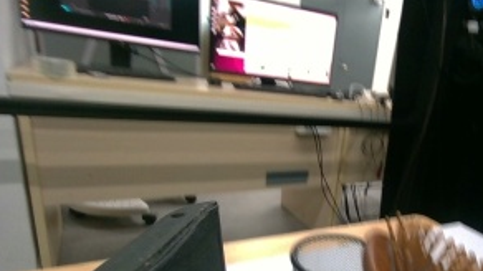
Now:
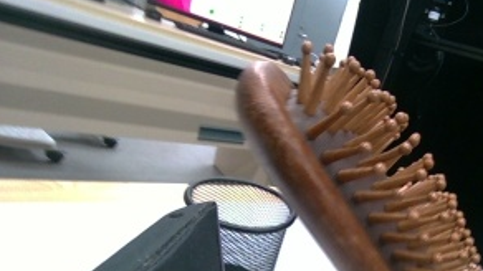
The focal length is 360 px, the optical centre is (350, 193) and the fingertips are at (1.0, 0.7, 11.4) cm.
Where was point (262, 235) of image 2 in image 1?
out of view
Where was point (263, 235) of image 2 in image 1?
out of view
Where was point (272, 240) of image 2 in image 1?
out of view
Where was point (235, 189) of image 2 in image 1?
[328, 244]
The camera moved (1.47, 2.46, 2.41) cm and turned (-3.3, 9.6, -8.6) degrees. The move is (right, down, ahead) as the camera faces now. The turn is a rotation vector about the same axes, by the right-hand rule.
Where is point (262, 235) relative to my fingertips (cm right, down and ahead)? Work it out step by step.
Match in image 1: out of view, so can't triangulate
Depth by eye ~ 26.8 cm
Right of the camera = (x - centre x) * depth / focal length = (262 - 350) * 26.8 / 360 = -6.6 cm
Down from the camera = (y - centre y) * depth / focal length = (235 - 193) * 26.8 / 360 = 3.1 cm
Offset = (right, down, depth) - fingertips = (-6.6, 3.1, 26.8) - (1.0, 0.7, 11.4) = (-7.6, 2.4, 15.4) cm
Between the fingers? no
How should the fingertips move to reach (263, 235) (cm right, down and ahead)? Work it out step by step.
Match in image 1: out of view, so can't triangulate
Depth by eye ~ 26.8 cm
Right of the camera = (x - centre x) * depth / focal length = (263 - 350) * 26.8 / 360 = -6.5 cm
Down from the camera = (y - centre y) * depth / focal length = (235 - 193) * 26.8 / 360 = 3.1 cm
Offset = (right, down, depth) - fingertips = (-6.5, 3.1, 26.8) - (1.0, 0.7, 11.4) = (-7.5, 2.4, 15.4) cm
Between the fingers? no
